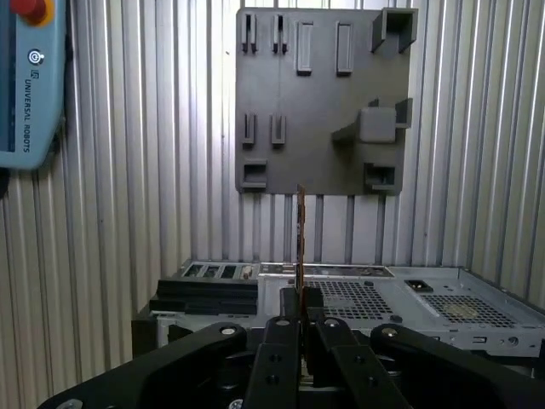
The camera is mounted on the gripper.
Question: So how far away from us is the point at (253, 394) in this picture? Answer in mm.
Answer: 75 millimetres, roughly.

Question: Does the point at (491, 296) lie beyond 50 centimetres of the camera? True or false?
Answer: False.

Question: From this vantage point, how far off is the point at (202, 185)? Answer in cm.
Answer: 41.7 centimetres.

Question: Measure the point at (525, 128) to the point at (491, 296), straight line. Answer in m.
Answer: About 0.214 metres.

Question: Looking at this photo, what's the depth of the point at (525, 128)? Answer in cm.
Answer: It's 40.9 centimetres away.

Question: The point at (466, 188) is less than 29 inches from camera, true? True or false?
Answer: True.

